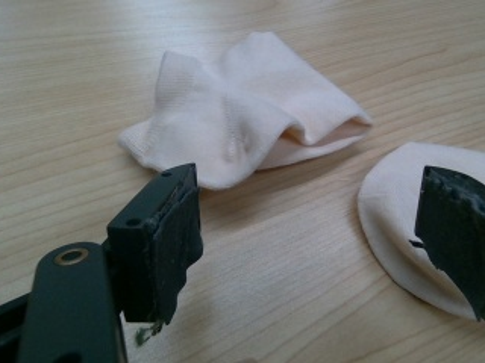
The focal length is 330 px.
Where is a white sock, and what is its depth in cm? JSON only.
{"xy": [252, 114], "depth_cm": 13.3}
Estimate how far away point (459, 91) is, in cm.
20.8
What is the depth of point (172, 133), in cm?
13.7
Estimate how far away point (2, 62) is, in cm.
17.5
